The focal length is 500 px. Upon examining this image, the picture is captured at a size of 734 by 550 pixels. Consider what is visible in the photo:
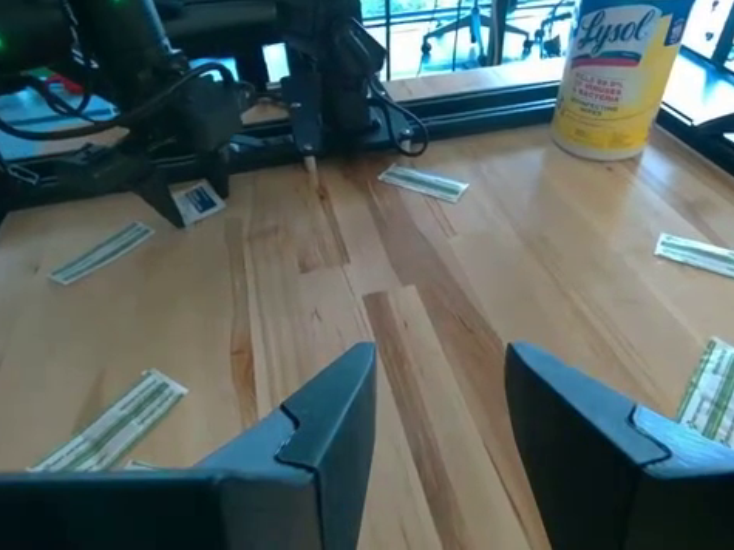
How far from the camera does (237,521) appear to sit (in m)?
0.036

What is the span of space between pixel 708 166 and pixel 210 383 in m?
0.530

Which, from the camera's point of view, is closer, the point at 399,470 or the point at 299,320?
the point at 399,470

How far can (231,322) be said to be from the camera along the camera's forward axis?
39.1 cm

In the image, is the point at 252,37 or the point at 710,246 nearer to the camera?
the point at 710,246

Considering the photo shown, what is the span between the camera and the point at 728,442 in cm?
28.6

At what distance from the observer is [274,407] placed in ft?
1.089

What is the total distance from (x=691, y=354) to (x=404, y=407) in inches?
8.09

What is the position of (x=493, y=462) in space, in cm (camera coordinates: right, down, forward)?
(7.5, 11.1, 29.1)

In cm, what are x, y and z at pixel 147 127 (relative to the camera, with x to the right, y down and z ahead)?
(-17.8, -12.1, 42.0)

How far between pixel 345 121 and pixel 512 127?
0.202m

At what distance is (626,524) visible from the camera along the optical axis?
59 millimetres

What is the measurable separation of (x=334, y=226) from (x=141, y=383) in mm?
209

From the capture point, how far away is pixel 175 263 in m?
0.447

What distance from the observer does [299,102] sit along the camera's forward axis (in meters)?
0.592

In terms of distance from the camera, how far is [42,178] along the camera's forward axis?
1.729 feet

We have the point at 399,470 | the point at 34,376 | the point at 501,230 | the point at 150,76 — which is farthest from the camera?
the point at 501,230

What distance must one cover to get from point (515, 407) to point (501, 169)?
46.5 cm

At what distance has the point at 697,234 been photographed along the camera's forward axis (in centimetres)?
42.6

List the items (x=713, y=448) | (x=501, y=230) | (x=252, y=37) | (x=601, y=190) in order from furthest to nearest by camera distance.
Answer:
(x=252, y=37) > (x=601, y=190) > (x=501, y=230) > (x=713, y=448)

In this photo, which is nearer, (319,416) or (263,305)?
(319,416)

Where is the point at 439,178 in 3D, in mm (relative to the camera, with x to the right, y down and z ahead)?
(76, -101, 518)

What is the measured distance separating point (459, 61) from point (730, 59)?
62.10 inches
